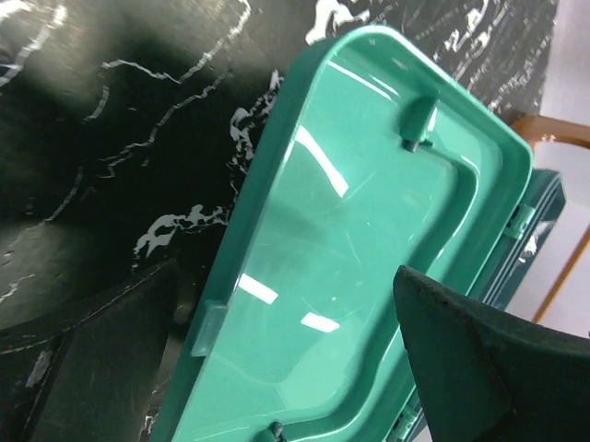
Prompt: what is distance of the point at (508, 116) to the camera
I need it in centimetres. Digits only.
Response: 52.1

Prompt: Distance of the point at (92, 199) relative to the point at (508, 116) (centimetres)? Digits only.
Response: 56.5

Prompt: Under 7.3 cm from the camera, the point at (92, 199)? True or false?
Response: False

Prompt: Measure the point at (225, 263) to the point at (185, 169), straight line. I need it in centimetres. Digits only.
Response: 8.1

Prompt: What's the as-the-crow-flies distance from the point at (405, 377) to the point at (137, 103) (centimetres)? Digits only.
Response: 21.4

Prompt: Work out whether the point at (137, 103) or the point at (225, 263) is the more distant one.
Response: point at (137, 103)

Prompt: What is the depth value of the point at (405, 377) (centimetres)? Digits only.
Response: 22.6

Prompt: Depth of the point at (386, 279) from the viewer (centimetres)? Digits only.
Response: 20.1

